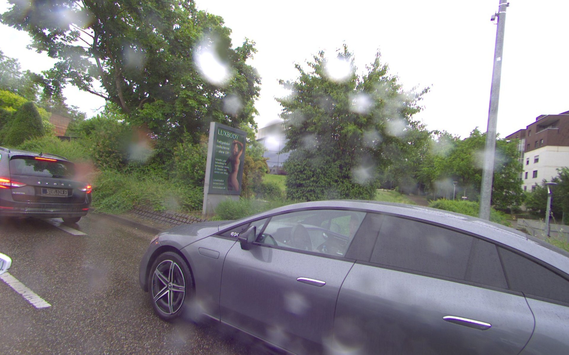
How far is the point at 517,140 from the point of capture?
37.0 m

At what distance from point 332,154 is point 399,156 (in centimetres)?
165

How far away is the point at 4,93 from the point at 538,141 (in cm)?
8452

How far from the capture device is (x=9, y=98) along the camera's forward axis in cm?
3677

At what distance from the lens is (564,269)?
1667mm

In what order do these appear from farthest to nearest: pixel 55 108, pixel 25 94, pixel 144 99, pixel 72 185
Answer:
pixel 55 108
pixel 25 94
pixel 144 99
pixel 72 185

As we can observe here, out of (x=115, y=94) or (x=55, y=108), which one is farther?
(x=55, y=108)

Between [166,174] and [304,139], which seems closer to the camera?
[304,139]

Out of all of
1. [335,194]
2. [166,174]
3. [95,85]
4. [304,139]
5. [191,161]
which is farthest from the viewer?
[95,85]

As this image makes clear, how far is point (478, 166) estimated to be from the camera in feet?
120

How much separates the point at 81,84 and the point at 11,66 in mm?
43479

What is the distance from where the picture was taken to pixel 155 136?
1110 centimetres

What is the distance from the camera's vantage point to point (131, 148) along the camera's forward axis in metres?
11.0

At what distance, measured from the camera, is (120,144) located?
11491 millimetres

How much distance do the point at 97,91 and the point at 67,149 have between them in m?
5.86

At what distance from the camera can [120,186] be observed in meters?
9.63

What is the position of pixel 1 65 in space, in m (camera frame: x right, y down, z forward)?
(-40.90, -16.57, 42.03)

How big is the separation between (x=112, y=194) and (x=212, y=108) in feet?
14.5

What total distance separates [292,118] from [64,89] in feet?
42.9

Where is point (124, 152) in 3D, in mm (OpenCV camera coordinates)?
(-6617, -1289, 12016)

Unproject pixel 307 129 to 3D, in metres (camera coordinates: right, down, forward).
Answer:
(0.56, -1.41, 7.67)

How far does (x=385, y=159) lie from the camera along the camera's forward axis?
25.0 feet

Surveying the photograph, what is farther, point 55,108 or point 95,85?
point 55,108
